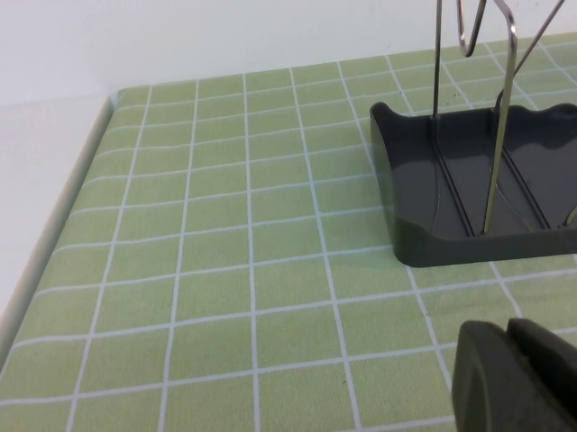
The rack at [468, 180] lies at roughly 39.6 cm from the camera.
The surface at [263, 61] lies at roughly 56.6 cm from the camera.
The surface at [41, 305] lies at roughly 35.2 cm from the camera.
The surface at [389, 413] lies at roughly 26.6 cm from the camera.
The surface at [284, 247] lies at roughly 36.5 cm from the camera.
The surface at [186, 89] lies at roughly 56.4 cm from the camera.
